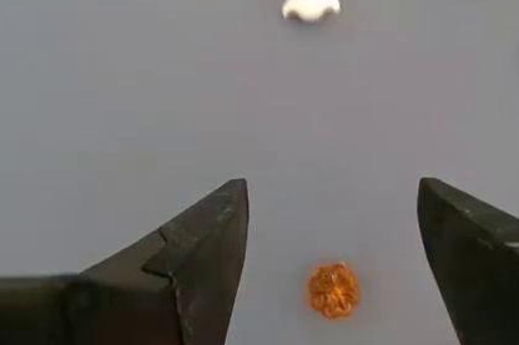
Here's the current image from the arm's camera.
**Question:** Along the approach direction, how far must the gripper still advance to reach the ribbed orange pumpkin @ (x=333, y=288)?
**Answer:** 41 mm

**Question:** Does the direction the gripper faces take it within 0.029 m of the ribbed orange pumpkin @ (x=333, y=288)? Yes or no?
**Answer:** No

